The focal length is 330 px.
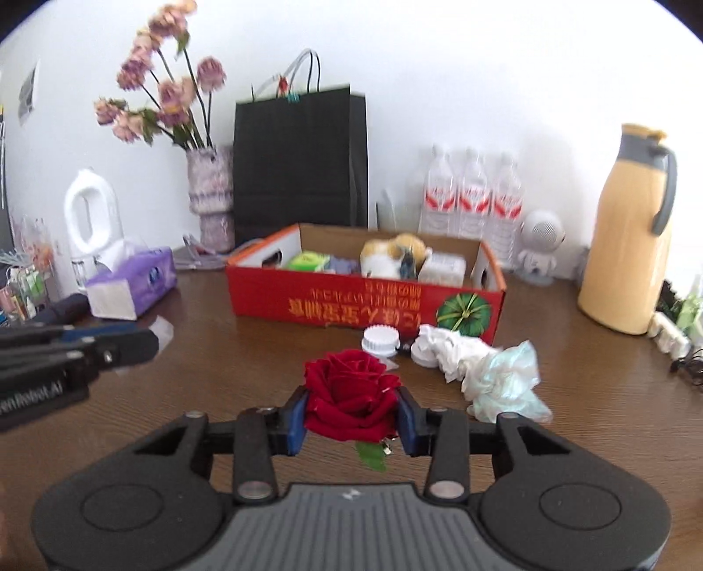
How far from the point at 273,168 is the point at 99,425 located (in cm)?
50.0

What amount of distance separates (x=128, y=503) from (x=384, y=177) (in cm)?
64.3

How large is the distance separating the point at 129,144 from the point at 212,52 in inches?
16.02

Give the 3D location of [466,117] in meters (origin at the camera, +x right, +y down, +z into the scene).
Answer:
(0.209, -0.365, 0.495)

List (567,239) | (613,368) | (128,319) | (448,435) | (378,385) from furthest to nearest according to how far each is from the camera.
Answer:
(567,239) → (128,319) → (613,368) → (378,385) → (448,435)

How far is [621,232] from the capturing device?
328 millimetres

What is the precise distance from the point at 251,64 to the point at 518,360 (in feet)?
2.53

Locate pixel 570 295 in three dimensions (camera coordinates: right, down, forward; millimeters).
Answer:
(375, -35, 475)

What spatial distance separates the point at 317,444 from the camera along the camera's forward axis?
227 millimetres

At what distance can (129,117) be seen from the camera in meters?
0.45

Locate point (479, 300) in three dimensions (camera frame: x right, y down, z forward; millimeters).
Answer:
(126, -16, 310)

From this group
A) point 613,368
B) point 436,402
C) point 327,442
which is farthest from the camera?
point 613,368

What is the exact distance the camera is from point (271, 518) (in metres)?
0.05

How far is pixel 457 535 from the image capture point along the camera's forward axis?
0.04 metres

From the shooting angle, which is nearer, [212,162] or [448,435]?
[448,435]

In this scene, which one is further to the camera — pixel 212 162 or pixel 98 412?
pixel 212 162

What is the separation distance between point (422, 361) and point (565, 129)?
52.6 centimetres

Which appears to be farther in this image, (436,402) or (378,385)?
(436,402)

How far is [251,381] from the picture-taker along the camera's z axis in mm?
290

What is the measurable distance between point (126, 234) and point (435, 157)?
0.98 meters

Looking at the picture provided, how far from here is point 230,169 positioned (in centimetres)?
60.1

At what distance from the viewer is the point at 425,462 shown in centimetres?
21.0

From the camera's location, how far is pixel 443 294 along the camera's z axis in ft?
1.04
